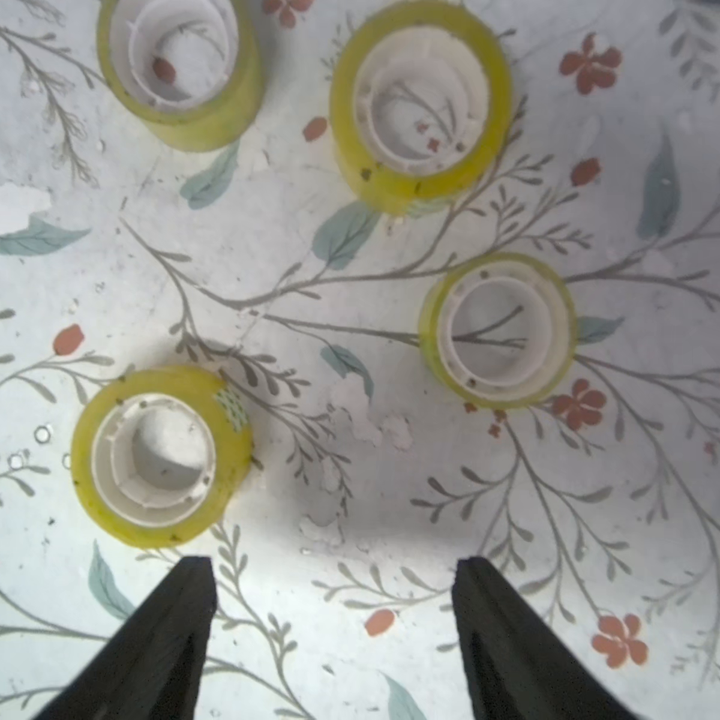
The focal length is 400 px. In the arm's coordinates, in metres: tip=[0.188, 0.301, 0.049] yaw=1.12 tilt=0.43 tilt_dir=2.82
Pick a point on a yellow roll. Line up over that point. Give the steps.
Yellow roll: pixel (155, 511)
Where the gripper would land: (340, 514)
Offset right in the picture ≈ -0.055 m
Offset up in the picture ≈ 0.005 m
Picture right, in the arm's axes = (cos(yaw), sin(yaw)) = (cos(1.12), sin(1.12)) = (0.436, 0.900)
Picture up, in the arm's axes = (-sin(yaw), cos(yaw)) = (-0.900, 0.436)
Move = offset right × picture right + offset up × picture up = -0.055 × (0.436, 0.900) + 0.005 × (-0.900, 0.436) = (-0.028, -0.047) m
Goal = tip + move = (0.188, 0.301) + (-0.028, -0.047) = (0.160, 0.254) m
Distance to move = √((-0.028)² + (-0.047)²) = 0.055 m
Lined up to begin with (within 0.02 m)? 0.055 ≥ 0.02, so no
